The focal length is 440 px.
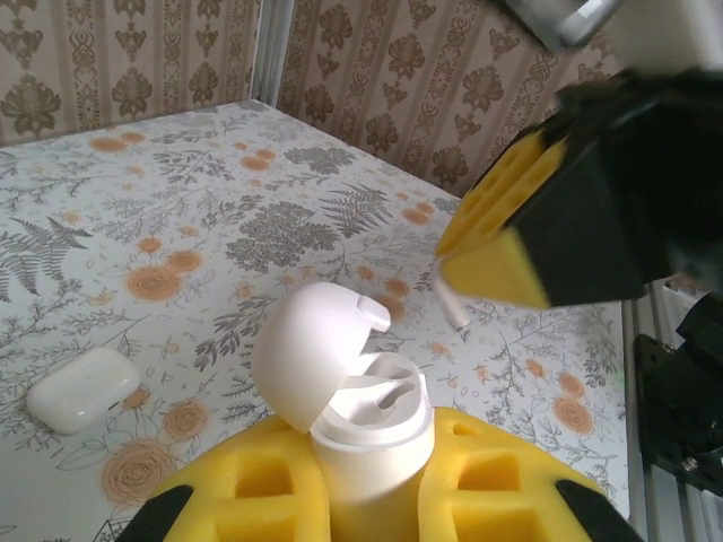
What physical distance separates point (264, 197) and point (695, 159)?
487 mm

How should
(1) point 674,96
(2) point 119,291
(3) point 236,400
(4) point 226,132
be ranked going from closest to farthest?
(1) point 674,96 < (3) point 236,400 < (2) point 119,291 < (4) point 226,132

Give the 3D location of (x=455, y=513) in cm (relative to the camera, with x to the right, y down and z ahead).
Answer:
(1.2, 3.2, 5.8)

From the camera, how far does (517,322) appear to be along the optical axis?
0.500 m

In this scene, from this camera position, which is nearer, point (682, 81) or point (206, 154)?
point (682, 81)

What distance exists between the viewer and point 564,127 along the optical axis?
165mm

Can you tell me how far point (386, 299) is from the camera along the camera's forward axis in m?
0.464

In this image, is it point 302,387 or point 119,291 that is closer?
point 302,387

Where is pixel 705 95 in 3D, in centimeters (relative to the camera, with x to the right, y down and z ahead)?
(9.5, -4.9, 12.1)

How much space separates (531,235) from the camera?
0.476ft

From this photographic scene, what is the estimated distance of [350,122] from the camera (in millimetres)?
833

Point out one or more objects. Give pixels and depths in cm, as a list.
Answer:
- white rounded charging case (359, 443): 6.5 cm

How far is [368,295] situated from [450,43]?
471 millimetres

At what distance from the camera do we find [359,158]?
740mm

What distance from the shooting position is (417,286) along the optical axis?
0.501m

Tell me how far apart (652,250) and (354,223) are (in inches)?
17.27

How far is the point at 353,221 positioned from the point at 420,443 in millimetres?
512

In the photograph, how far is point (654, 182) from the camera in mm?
138
